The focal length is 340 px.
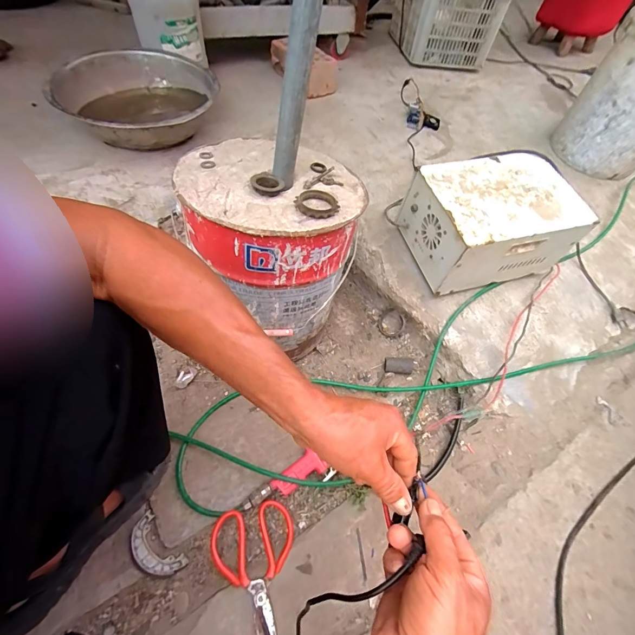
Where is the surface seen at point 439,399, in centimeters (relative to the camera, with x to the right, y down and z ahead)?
(24.6, 16.5, 68.2)

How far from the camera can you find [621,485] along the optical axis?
57.3 centimetres

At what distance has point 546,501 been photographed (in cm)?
55.7

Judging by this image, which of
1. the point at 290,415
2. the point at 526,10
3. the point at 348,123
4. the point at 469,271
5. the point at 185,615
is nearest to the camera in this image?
the point at 290,415

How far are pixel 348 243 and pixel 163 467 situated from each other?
486mm

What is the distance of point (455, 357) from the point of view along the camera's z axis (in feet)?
2.231

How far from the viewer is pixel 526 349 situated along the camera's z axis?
70.0 cm

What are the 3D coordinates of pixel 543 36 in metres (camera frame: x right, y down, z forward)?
(1.012, -1.257, 1.519)

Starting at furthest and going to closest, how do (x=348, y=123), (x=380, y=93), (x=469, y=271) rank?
(x=380, y=93), (x=348, y=123), (x=469, y=271)

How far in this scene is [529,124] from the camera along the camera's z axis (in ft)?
3.585

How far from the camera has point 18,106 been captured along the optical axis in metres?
0.883

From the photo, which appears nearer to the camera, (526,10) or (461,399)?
(461,399)

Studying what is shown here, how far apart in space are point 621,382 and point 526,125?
832mm

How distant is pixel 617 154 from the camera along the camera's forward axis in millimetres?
938

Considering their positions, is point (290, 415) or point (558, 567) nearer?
point (290, 415)

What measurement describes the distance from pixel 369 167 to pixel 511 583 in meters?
0.912

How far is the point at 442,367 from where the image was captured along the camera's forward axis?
0.703 metres

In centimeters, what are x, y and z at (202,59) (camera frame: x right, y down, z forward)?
(-31.0, -69.9, 91.8)

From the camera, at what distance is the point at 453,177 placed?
66.6 cm

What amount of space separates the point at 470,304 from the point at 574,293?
0.890 feet

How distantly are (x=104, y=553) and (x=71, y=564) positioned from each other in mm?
44

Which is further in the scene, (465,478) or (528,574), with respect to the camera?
(465,478)

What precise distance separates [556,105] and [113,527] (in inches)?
67.40
